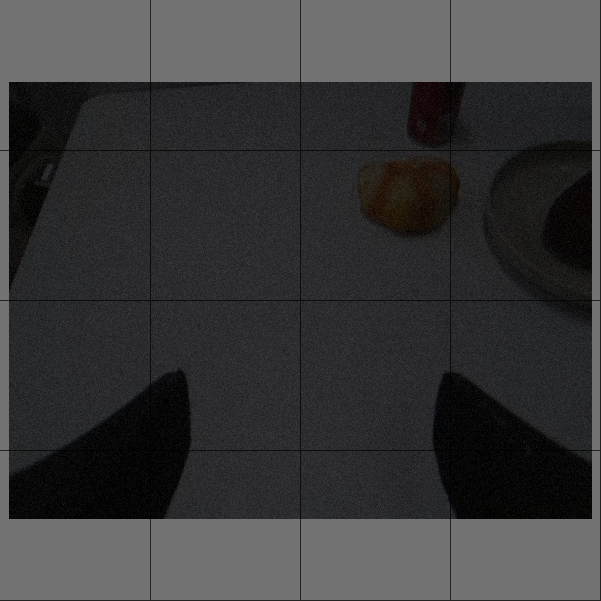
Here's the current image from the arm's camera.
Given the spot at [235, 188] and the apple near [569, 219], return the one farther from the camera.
Between the apple near [569, 219] and the spot at [235, 188], the one that lies farther from the camera is the spot at [235, 188].
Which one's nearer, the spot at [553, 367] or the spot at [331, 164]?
Between the spot at [553, 367] and the spot at [331, 164], the one that comes first in depth is the spot at [553, 367].
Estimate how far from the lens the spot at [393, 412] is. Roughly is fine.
The spot at [393, 412] is at a depth of 35 centimeters.
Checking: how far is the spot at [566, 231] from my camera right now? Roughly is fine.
The spot at [566, 231] sits 39 centimeters from the camera.
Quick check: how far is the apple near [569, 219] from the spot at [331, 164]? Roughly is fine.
The actual distance between the apple near [569, 219] and the spot at [331, 164] is close to 27 centimeters.
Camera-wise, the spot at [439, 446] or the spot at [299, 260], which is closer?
The nearer to the camera, of the spot at [439, 446] and the spot at [299, 260], is the spot at [439, 446].
